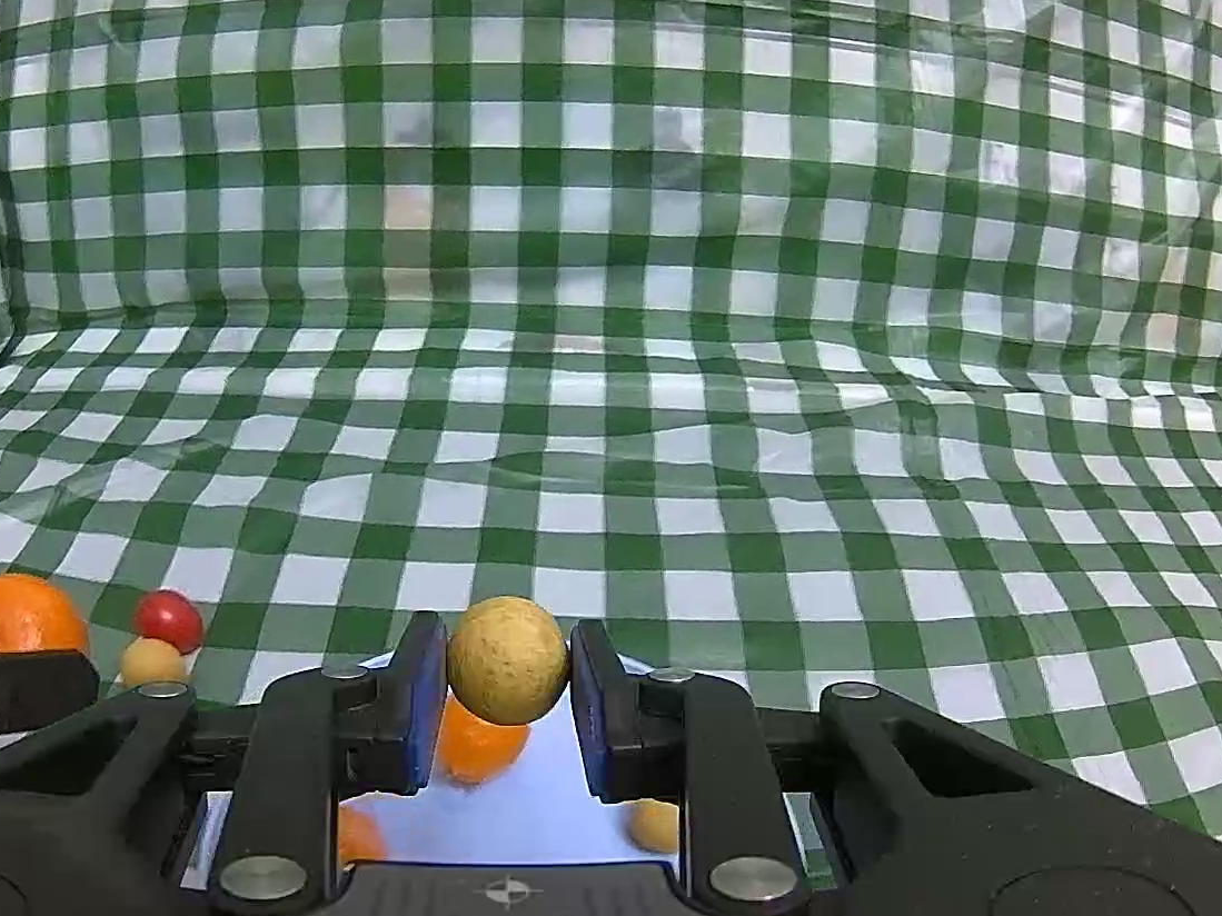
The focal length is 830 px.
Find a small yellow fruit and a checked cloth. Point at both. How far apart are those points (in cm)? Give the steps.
Small yellow fruit: at (507, 651), depth ≈ 13.2 cm
Checked cloth: at (810, 236), depth ≈ 55.9 cm
Difference in the image plane ≈ 28.2 cm
Depth difference = 55.9 - 13.2 = 42.7 cm
Distance = √(difference in the image plane² + depth difference²) = √(28.2² + 42.7²) = 51.2 cm
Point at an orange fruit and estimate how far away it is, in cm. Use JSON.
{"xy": [13, 611], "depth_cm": 17.6}
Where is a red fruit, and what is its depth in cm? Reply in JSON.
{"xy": [168, 617], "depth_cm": 35.0}
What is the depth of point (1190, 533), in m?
0.41
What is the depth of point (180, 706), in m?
0.09
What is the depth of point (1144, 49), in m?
0.47
